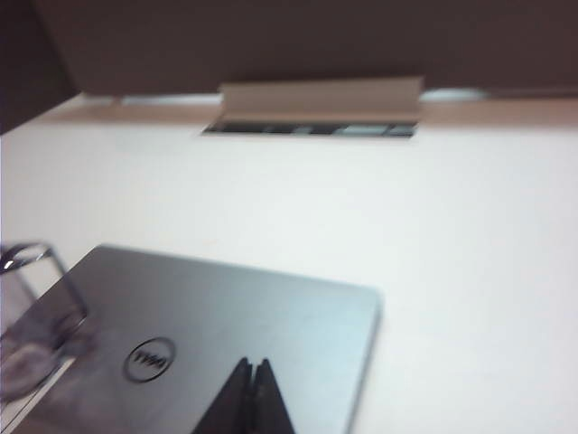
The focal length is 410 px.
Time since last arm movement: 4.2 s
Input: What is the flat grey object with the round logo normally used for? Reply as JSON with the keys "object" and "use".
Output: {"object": "laptop", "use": "computing tasks such as writing, browsing the web and running programs"}
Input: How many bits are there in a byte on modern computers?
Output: Eight bits
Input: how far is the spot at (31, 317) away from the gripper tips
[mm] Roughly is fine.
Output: 325
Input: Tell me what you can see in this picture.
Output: A grey Dell laptop lies closed on a white surface, with a blurry see-through object at the left edge and dark gripper tips at the bottom.
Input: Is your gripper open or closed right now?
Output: My gripper looks closed, with its dark tips close together.
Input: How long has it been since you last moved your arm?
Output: It has been 4.2 seconds since I last moved my arm.
